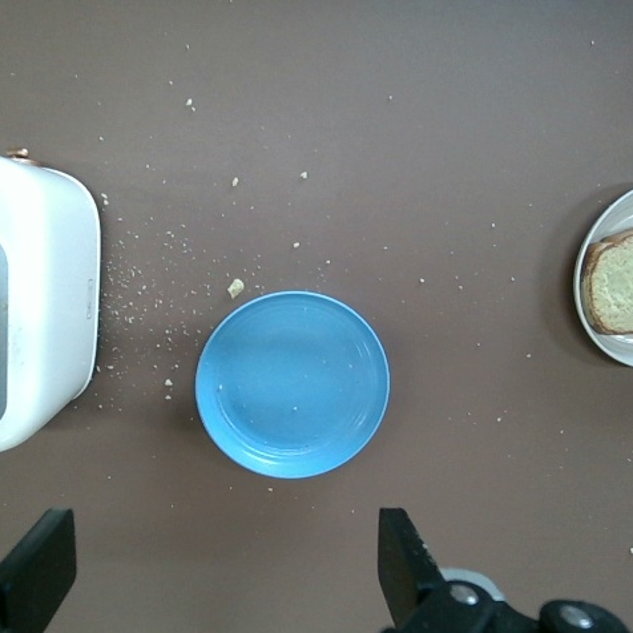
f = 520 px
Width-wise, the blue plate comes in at 0.20m.
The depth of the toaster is 0.35m.
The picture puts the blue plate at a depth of 0.54m.
